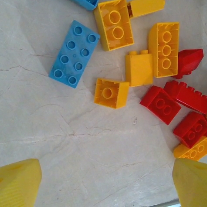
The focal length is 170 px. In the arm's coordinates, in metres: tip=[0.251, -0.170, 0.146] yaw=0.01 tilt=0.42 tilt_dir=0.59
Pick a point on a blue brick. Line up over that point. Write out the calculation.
Blue brick: pixel (74, 53)
Spot straight below the gripper: (69, 109)
Offset right in the image ~ 0.005 m
Offset up in the image ~ 0.065 m
Image right, in the arm's axes = (cos(yaw), sin(yaw)) = (cos(0.01), sin(0.01)) = (1.000, 0.010)
Image up, in the arm's axes = (-sin(yaw), cos(yaw)) = (-0.010, 1.000)
Move = offset right * image right + offset up * image up = 0.005 * (1.000, 0.010) + 0.065 * (-0.010, 1.000) = (0.004, 0.065) m
New position = tip + move = (0.251, -0.170) + (0.004, 0.065) = (0.255, -0.105) m
Distance to move = sqrt(0.004**2 + 0.065**2) = 0.065 m
Lined up already (within 0.02 m)? 0.065 >= 0.02, so no
